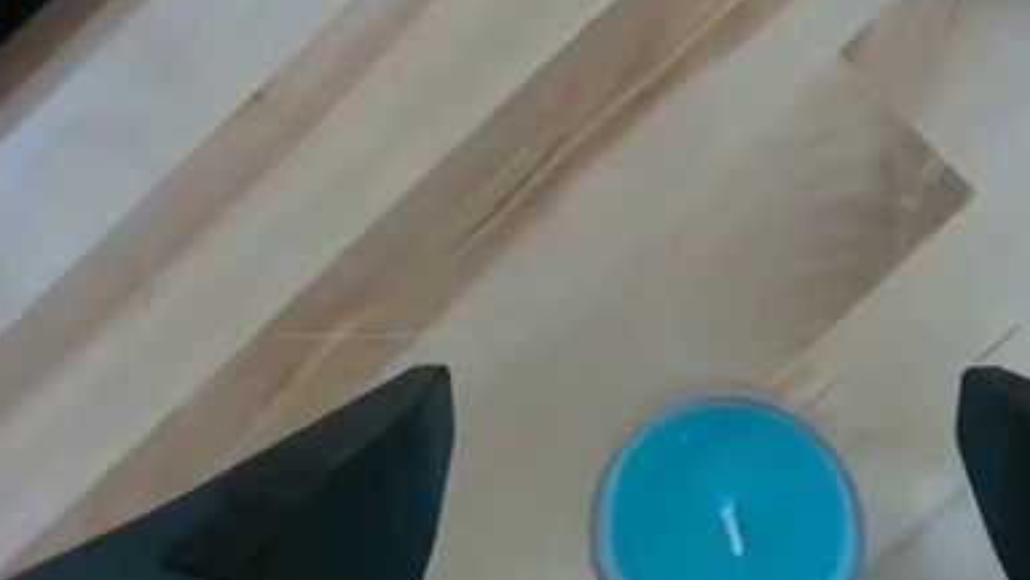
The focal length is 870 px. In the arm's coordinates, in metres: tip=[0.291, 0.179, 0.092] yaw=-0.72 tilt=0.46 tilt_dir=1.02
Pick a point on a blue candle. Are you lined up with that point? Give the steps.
Blue candle: at (725, 511)
Where the gripper would land: (709, 377)
Gap right in the image ≈ 0.004 m
Gap up in the image ≈ -0.024 m
Image right, in the arm's axes = (cos(yaw), sin(yaw)) = (cos(-0.72), sin(-0.72)) = (0.752, -0.659)
Image up, in the arm's axes = (-sin(yaw), cos(yaw)) = (0.659, 0.752)
Move = gap right × image right + gap up × image up = 0.004 × (0.752, -0.659) + (-0.024) × (0.659, 0.752) = (-0.013, -0.021) m
Target = tip + move = (0.291, 0.179) + (-0.013, -0.021) = (0.278, 0.158) m
Distance to move = √((-0.013)² + (-0.021)²) = 0.025 m
Lined up (within 0.02 m)? 0.025 ≥ 0.02, so no
